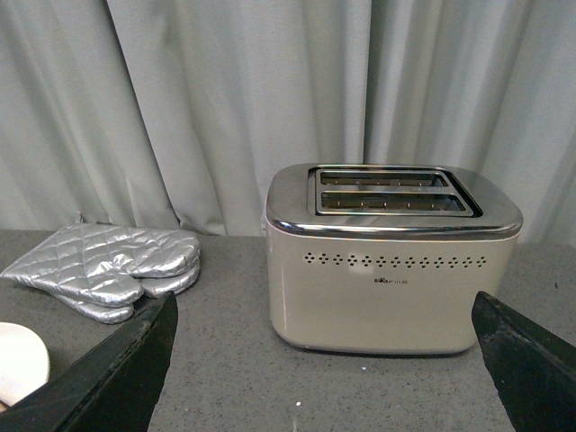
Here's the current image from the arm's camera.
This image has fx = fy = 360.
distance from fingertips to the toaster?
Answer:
9.5 in
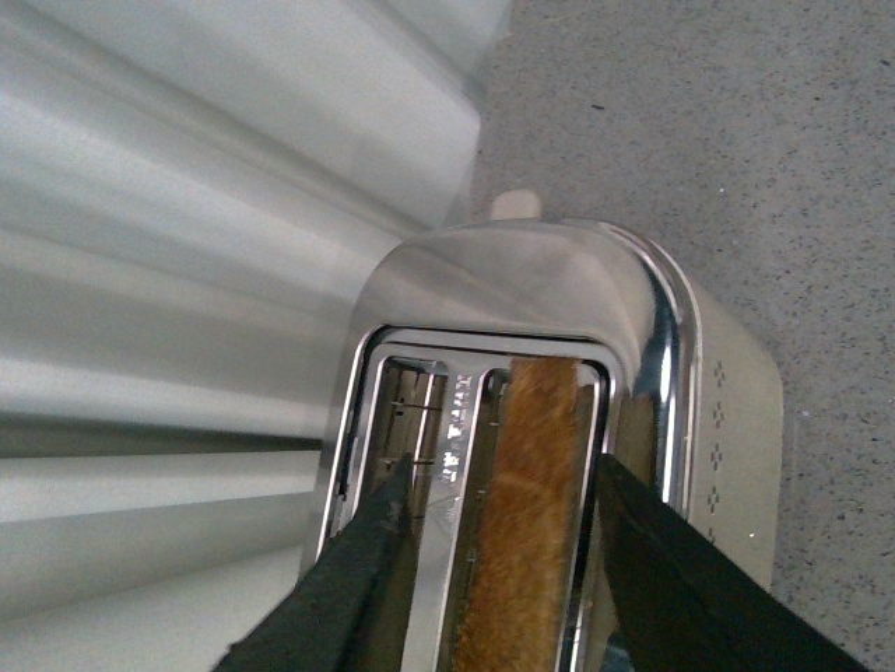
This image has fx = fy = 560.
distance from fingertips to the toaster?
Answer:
3.5 in
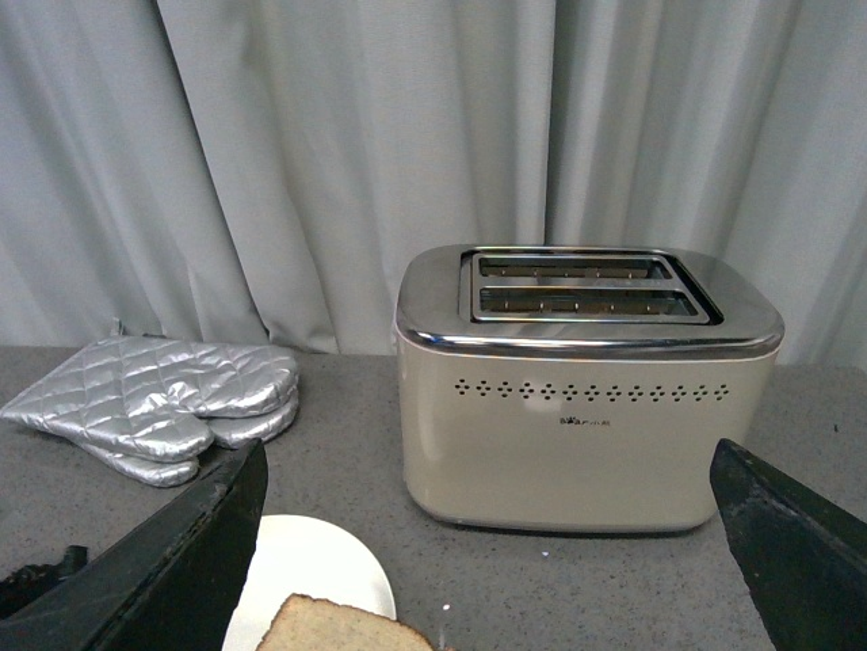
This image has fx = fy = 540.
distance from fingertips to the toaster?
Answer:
9.5 in
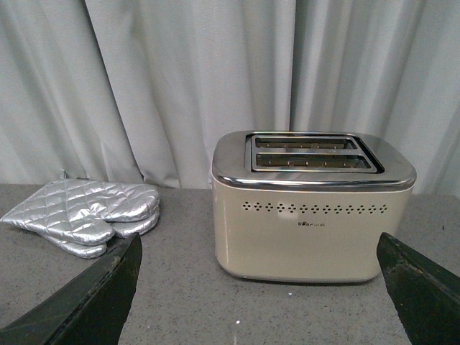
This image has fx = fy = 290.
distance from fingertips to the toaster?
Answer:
9.6 in
